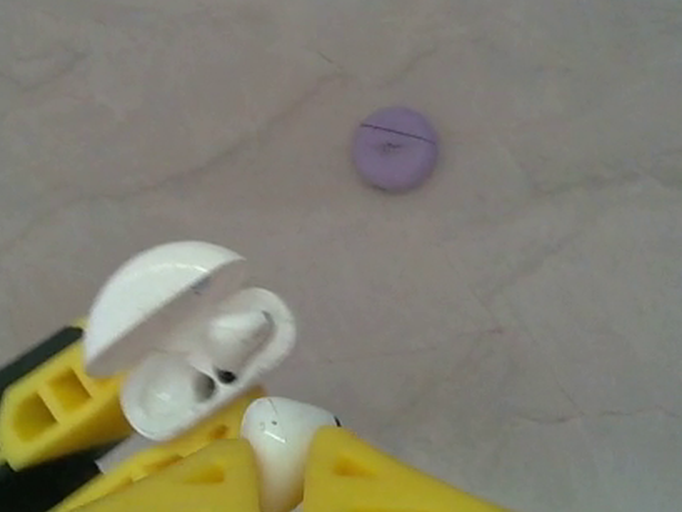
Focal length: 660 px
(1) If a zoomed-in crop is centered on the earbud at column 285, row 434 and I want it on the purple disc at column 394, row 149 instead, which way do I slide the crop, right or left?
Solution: Right.
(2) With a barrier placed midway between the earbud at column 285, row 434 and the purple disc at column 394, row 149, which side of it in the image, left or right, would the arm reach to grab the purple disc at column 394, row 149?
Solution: Right.
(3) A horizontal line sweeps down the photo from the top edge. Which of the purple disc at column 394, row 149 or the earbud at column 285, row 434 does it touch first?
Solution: The purple disc.
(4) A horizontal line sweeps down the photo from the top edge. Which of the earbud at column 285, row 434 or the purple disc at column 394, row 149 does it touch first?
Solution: The purple disc.
